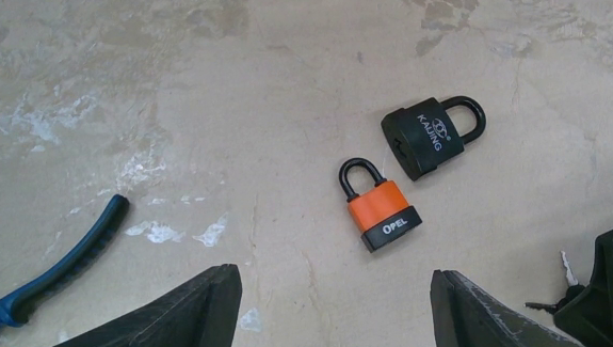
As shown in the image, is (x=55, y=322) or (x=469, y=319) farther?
(x=55, y=322)

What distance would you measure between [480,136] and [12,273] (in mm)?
371

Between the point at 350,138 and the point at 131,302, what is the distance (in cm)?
20.4

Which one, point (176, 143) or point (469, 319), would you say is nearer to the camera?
point (469, 319)

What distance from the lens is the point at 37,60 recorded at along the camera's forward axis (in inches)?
14.57

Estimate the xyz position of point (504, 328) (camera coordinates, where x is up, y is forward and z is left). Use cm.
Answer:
(-3.1, 8.5, -3.9)

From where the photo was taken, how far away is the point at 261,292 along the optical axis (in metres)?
0.339

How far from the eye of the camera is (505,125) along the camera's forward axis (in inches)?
15.64

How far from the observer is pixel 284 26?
400 millimetres

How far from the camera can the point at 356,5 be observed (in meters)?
0.413

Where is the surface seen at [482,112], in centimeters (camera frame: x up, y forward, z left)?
(5.2, 38.3, -15.2)

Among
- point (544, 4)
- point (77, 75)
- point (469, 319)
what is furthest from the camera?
point (544, 4)

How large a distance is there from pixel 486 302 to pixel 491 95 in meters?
0.344

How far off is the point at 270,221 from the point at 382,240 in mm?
86

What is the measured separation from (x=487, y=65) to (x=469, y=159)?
9.5 cm

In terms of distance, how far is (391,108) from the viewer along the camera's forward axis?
1.279 feet

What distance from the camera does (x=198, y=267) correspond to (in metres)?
0.339

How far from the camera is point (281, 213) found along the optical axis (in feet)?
1.169

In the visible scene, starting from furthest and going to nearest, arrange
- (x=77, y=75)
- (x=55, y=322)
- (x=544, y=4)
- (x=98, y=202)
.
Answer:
(x=544, y=4) > (x=77, y=75) > (x=98, y=202) > (x=55, y=322)

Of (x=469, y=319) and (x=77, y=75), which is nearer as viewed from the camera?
(x=469, y=319)

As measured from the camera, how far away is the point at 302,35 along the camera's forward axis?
399 mm

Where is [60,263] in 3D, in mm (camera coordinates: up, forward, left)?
(-59, 315, 160)

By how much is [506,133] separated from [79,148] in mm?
346
